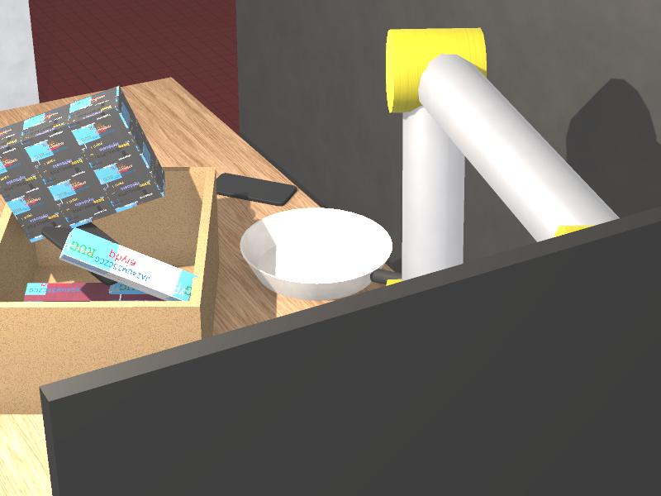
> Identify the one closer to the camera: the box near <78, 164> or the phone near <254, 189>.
box
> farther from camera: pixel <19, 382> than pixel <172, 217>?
no
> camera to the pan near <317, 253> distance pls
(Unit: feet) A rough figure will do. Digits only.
7
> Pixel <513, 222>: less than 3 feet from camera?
no
